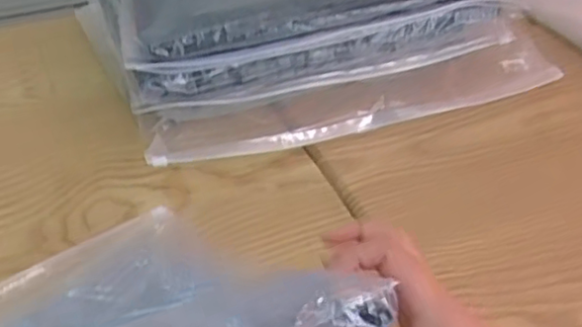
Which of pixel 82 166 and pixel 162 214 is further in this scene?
pixel 82 166

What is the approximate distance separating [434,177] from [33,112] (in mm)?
377

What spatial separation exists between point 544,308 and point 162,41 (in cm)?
36.0

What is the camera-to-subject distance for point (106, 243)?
1.483 feet

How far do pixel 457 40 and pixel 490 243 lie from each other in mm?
220

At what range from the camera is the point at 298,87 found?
618 millimetres

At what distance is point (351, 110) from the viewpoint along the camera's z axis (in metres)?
0.602

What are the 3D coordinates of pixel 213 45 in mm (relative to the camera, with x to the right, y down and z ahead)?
(-67, -100, 548)

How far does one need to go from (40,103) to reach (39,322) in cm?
28.7

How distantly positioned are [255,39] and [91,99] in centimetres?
17.8

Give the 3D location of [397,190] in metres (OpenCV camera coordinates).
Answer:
(0.090, 0.023, 0.566)

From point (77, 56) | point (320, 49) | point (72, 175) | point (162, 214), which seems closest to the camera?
point (162, 214)

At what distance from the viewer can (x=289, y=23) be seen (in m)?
0.563

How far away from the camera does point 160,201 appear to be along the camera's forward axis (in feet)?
1.732

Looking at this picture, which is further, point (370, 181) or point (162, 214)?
point (370, 181)

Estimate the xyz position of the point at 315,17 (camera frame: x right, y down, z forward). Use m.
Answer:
(0.020, -0.129, 0.574)

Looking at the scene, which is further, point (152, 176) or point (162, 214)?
point (152, 176)

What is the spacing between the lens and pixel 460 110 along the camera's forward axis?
2.134ft

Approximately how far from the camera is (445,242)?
548mm

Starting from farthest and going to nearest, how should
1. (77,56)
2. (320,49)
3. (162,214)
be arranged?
(77,56), (320,49), (162,214)

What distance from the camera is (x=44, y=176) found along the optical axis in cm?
53.3

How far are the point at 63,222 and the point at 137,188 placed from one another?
0.223 ft

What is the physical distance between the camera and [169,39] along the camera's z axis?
52.9cm
